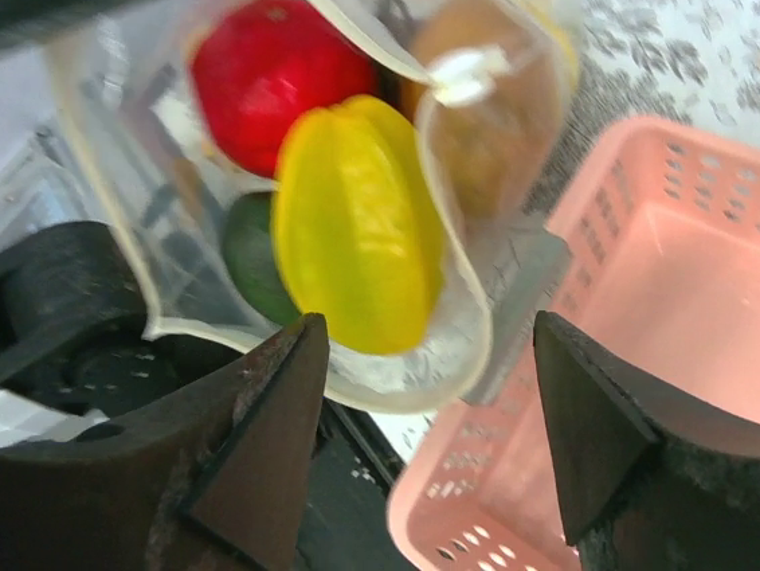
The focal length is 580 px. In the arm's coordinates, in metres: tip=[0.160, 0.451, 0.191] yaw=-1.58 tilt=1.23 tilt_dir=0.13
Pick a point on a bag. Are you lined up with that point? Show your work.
Bag: pixel (488, 70)
Where the gripper would land if it went straight down: (553, 390)
Error right in the image ≈ 0.020 m, after correcting for the viewing angle (in raw pixels, the point is left of the landing spot)
Error up in the image ≈ 0.067 m
Image right, in the arm's axes = (cos(yaw), sin(yaw)) = (cos(-1.58), sin(-1.58)) = (-0.009, -1.000)
Image up, in the arm's axes = (-sin(yaw), cos(yaw)) = (1.000, -0.009)
Move = error right × image right + error up × image up = 0.020 × (-0.009, -1.000) + 0.067 × (1.000, -0.009) = (0.067, -0.021) m
Goal = tip + move = (0.160, 0.451) + (0.067, -0.021) = (0.227, 0.430) m
Length of the move = √(0.067² + (-0.021)²) = 0.070 m
Lined up (within 0.02 m)? 0.070 ≥ 0.02, so no
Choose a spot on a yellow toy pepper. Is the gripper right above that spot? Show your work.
Yellow toy pepper: pixel (357, 227)
Where the gripper would land if it went straight down: (553, 390)
Error right in the image ≈ -0.031 m
Error up in the image ≈ 0.038 m
Image right, in the arm's axes = (cos(yaw), sin(yaw)) = (cos(-1.58), sin(-1.58)) = (-0.009, -1.000)
Image up, in the arm's axes = (-sin(yaw), cos(yaw)) = (1.000, -0.009)
Move = error right × image right + error up × image up = -0.031 × (-0.009, -1.000) + 0.038 × (1.000, -0.009) = (0.038, 0.031) m
Goal = tip + move = (0.160, 0.451) + (0.038, 0.031) = (0.198, 0.482) m
Length of the move = √(0.038² + 0.031²) = 0.049 m
Lined up (within 0.02 m)? 0.049 ≥ 0.02, so no
